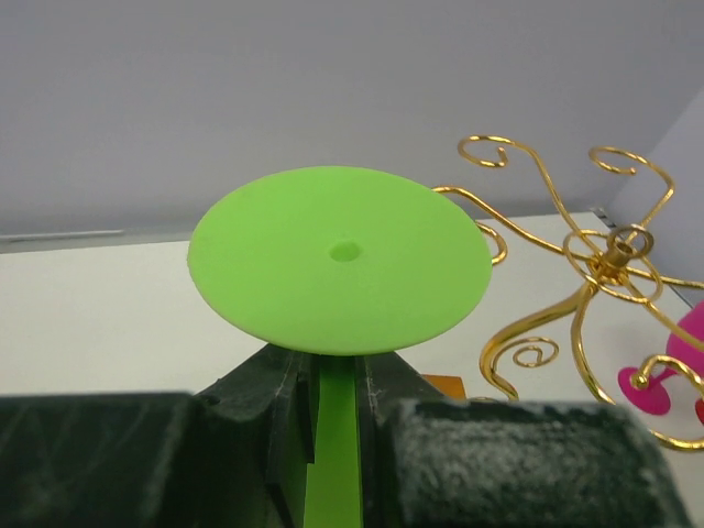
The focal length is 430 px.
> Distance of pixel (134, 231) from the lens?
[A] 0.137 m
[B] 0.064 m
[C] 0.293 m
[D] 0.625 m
D
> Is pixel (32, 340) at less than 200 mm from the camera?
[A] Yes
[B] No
B
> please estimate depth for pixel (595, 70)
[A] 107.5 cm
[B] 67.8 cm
B
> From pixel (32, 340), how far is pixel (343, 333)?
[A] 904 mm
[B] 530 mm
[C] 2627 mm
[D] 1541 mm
B
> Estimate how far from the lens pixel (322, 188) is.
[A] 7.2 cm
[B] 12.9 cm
B
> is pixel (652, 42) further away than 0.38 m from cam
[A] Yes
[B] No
A
